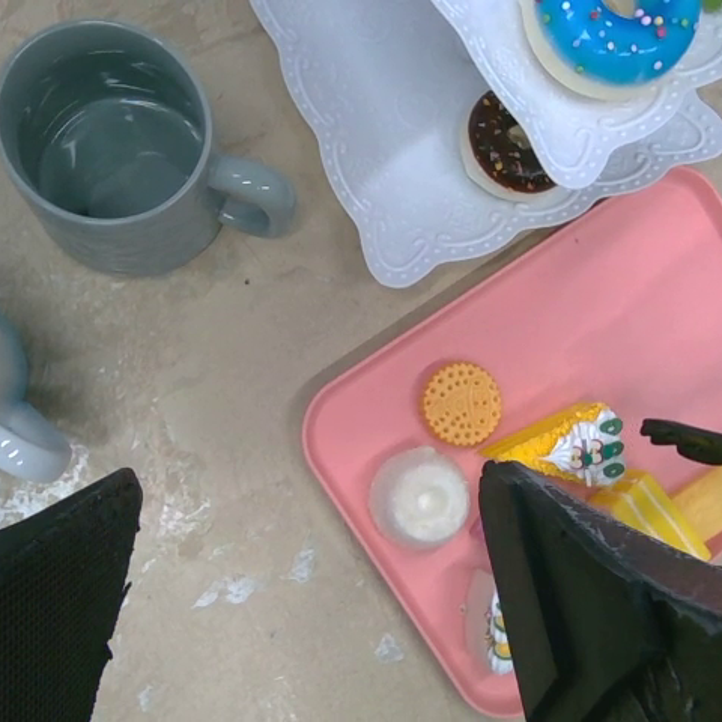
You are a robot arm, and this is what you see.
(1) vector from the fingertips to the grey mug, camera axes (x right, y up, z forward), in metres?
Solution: (-0.113, 0.122, 0.200)
